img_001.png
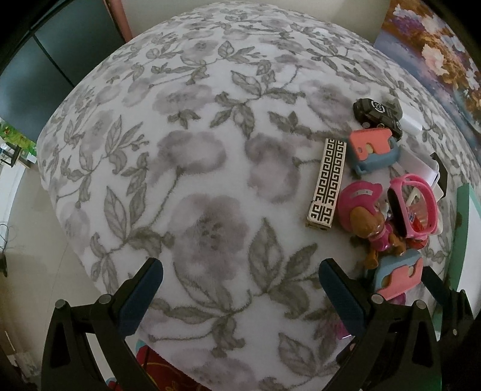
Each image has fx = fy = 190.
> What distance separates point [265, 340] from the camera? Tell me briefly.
The depth at point [265, 340] is 11.8 centimeters.
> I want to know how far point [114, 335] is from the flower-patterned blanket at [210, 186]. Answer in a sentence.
The vector from point [114, 335] to the flower-patterned blanket at [210, 186] has a length of 12.6 centimeters.
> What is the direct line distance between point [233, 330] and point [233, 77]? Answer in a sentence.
Taking depth into account, point [233, 330] and point [233, 77] are 25.9 centimeters apart.
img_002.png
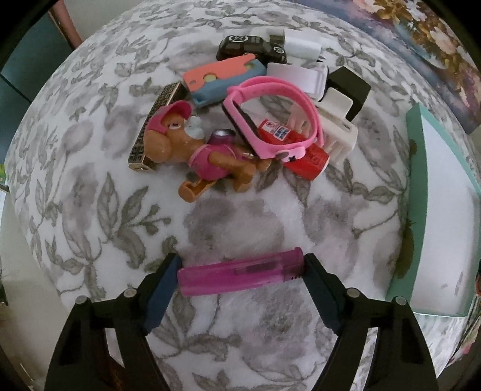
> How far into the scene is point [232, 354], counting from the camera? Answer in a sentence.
The estimated depth of point [232, 354] from the camera is 10.5 centimeters.
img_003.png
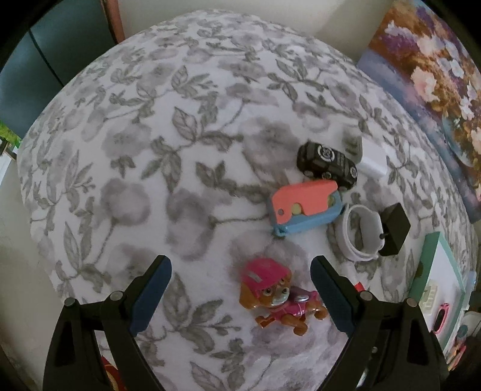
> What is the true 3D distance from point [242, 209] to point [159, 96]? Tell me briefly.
Point [242, 209] and point [159, 96] are 18.7 centimeters apart.
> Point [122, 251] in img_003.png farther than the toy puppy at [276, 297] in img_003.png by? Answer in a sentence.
The distance from the camera to point [122, 251] in img_003.png minus the distance to the toy puppy at [276, 297] in img_003.png comes out to 3.1 centimeters.
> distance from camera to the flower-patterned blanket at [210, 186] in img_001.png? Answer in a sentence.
The estimated depth of the flower-patterned blanket at [210, 186] in img_001.png from the camera is 14.9 centimeters.
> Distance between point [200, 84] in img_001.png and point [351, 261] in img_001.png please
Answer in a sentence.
Measured point to point, point [200, 84] in img_001.png and point [351, 261] in img_001.png are 24.2 centimeters apart.
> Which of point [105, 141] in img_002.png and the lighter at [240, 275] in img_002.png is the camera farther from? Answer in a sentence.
Ranking point [105, 141] in img_002.png and the lighter at [240, 275] in img_002.png by depth, the farther comes out as point [105, 141] in img_002.png.
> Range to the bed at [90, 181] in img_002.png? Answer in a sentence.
The camera is separated from the bed at [90, 181] in img_002.png by 12.8 centimeters.
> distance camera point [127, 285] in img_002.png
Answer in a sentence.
In camera coordinates, point [127, 285] in img_002.png has a depth of 11.5 centimeters.
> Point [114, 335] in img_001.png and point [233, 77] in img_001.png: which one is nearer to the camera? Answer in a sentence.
Comparing how far point [114, 335] in img_001.png and point [233, 77] in img_001.png are from the camera, the nearer is point [114, 335] in img_001.png.
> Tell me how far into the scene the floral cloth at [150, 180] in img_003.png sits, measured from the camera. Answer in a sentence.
The depth of the floral cloth at [150, 180] in img_003.png is 16.8 centimeters.
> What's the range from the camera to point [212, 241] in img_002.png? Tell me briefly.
The depth at point [212, 241] in img_002.png is 12.1 centimeters.
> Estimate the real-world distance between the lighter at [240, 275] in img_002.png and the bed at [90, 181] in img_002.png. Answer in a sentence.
A string stretched from the lighter at [240, 275] in img_002.png to the bed at [90, 181] in img_002.png would measure 15.4 centimeters.
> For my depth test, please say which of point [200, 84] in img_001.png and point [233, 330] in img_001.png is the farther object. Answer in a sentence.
For point [200, 84] in img_001.png versus point [233, 330] in img_001.png, the deeper object is point [200, 84] in img_001.png.
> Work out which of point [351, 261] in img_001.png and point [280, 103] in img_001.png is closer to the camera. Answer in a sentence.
Of point [351, 261] in img_001.png and point [280, 103] in img_001.png, the shallower in depth is point [351, 261] in img_001.png.
